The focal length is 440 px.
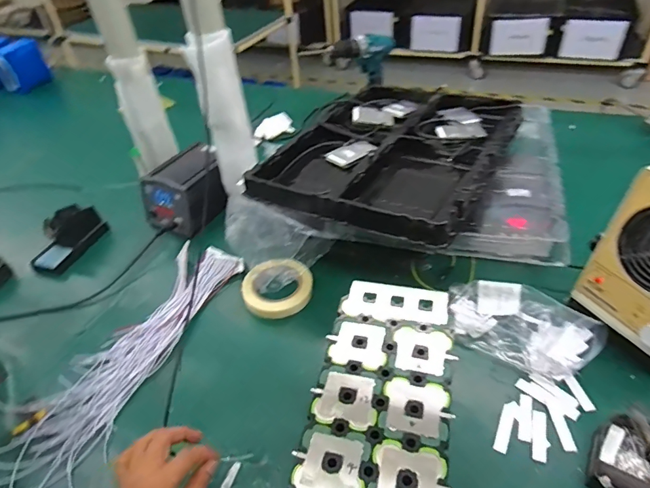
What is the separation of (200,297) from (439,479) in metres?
0.486

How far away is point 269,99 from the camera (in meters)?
1.330

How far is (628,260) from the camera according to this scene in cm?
56.3

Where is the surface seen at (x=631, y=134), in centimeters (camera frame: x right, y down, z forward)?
(69.8, -24.9, 100.6)

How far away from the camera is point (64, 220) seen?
2.836 ft

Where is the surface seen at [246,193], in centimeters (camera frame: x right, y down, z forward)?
(-13.4, -8.5, 75.1)

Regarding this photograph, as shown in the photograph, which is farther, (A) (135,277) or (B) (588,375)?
(A) (135,277)

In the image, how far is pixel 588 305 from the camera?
0.621 m

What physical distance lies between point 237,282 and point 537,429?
1.653ft

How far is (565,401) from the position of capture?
0.575 m

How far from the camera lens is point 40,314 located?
2.510 ft

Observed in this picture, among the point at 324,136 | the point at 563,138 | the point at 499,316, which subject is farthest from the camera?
the point at 563,138

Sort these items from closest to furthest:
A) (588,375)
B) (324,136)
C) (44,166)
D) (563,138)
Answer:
(588,375), (324,136), (563,138), (44,166)

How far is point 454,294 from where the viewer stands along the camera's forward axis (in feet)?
2.310

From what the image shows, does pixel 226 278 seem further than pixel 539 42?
No

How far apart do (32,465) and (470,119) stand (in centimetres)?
89.8

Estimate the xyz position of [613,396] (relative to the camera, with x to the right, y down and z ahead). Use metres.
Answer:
(0.368, 0.194, 0.563)

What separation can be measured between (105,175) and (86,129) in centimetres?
18.3

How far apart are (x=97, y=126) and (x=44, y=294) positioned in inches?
42.65

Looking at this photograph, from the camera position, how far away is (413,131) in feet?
2.711

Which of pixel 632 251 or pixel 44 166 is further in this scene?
pixel 44 166

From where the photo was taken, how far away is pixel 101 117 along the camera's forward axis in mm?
1673

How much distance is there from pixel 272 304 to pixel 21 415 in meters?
0.370
